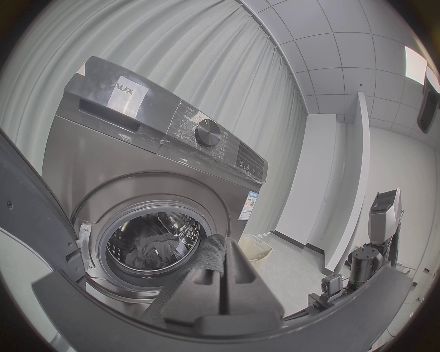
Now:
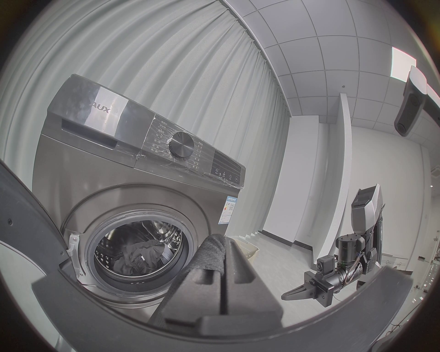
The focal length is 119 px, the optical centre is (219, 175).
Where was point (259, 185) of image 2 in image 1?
[274, 184]
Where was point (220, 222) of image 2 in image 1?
[240, 218]
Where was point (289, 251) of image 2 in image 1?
[300, 253]
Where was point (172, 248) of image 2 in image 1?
[187, 243]
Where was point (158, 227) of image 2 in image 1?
[173, 221]
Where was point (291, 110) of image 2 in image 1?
[308, 108]
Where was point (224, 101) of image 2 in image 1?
[242, 97]
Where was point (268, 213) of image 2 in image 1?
[282, 213]
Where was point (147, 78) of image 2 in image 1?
[165, 71]
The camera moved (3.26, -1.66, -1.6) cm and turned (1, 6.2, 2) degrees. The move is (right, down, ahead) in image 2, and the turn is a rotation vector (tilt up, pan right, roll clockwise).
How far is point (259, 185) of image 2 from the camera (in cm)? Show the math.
Same point in image 1: (274, 184)
Lens distortion: small
With the camera's turn undone = (274, 184) rotated by (-1, -6.2, -2) degrees = (259, 184)
Shift in y = 184 - 185 = -1 px, too small to triangulate
Estimated depth ≈ 178.1 cm
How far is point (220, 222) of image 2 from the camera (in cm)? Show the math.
Same point in image 1: (240, 218)
Lens distortion: small
With the camera's turn undone = (240, 218) rotated by (-1, -6.2, -2) degrees = (229, 219)
Shift in x = 229 - 220 = 9 px, too small to triangulate
Estimated depth ≈ 42.7 cm
